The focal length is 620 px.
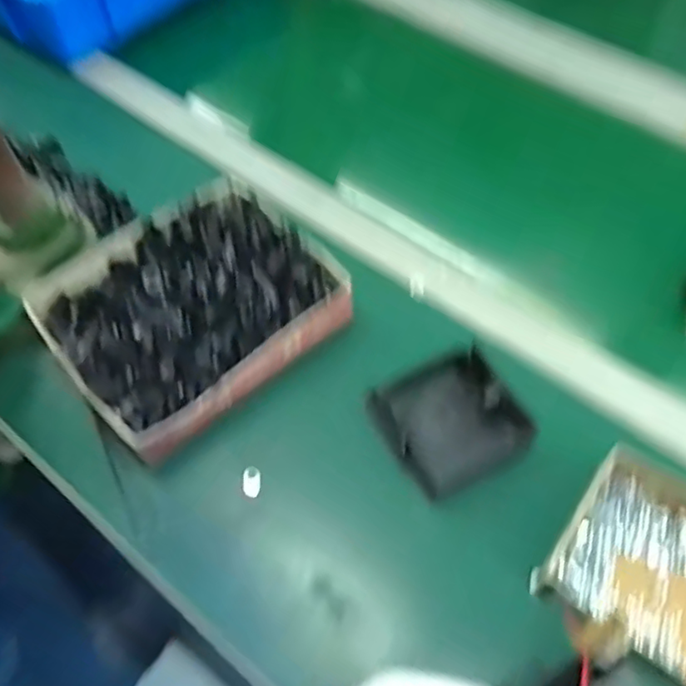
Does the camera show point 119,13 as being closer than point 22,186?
No

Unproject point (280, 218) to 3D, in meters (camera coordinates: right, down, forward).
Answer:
(-0.050, -0.100, 0.495)

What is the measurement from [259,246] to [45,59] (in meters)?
0.410

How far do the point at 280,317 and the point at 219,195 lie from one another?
137 mm

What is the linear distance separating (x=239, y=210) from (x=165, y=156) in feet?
0.818

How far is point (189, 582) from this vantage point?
0.400m

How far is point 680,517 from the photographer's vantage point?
412 millimetres

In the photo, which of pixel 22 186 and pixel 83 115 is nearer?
pixel 22 186

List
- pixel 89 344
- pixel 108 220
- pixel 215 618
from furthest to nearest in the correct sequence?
pixel 108 220 → pixel 89 344 → pixel 215 618

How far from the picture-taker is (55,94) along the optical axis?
0.684m

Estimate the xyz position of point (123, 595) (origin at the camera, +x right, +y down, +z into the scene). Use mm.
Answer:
(-371, 427, 1045)

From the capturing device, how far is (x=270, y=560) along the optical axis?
1.345 ft

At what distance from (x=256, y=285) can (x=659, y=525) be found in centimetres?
32.6

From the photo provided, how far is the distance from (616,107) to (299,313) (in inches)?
18.22

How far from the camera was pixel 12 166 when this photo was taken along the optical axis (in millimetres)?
448

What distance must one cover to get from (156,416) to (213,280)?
119 millimetres

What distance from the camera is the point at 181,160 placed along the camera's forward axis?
0.716 m

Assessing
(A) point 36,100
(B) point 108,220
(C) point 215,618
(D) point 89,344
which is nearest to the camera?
(C) point 215,618

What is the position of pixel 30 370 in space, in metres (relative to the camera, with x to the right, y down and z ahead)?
(-0.244, 0.022, 0.483)

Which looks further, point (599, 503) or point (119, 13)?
point (119, 13)

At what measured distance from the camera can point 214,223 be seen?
49.9 centimetres

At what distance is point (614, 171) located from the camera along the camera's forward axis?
67.6 centimetres

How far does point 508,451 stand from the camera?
0.426 metres
